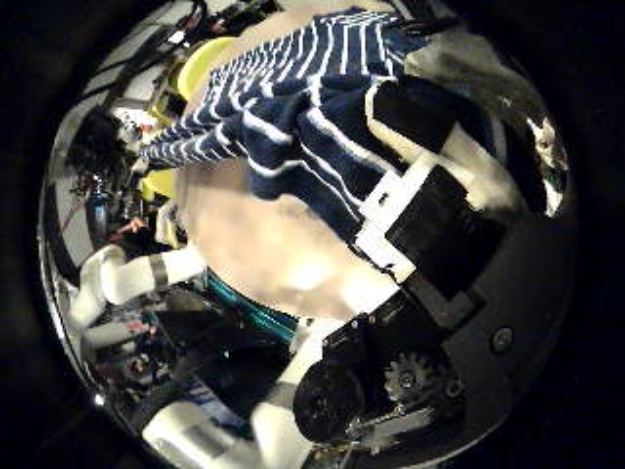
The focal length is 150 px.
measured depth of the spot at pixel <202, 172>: 27 centimetres.
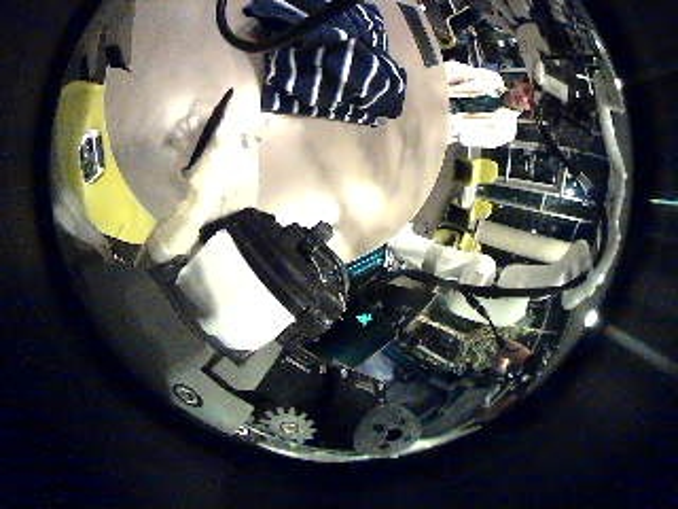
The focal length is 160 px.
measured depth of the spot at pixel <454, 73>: 70 centimetres.
